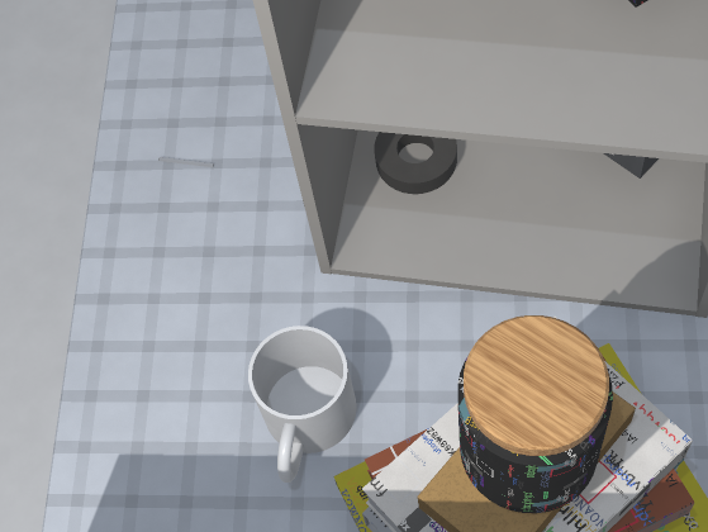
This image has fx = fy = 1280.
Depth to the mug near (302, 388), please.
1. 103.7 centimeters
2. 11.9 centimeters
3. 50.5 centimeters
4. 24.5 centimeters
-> 1
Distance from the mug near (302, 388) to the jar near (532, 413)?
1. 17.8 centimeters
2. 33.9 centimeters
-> 2
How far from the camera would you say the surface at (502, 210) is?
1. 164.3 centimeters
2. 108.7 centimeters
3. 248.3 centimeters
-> 2
